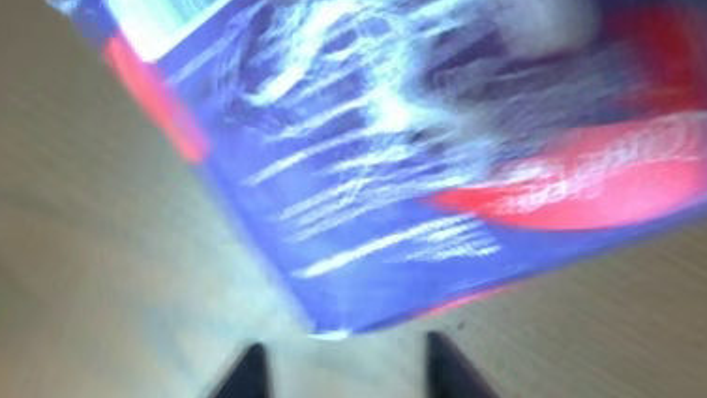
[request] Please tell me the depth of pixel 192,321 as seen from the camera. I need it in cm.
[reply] 25.3 cm.
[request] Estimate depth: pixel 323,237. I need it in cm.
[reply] 13.7 cm.
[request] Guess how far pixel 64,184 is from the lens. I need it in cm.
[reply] 23.6 cm.
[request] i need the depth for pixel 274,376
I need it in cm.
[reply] 25.5 cm.
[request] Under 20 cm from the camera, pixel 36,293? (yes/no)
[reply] No.
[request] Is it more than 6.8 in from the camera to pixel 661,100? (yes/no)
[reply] No.
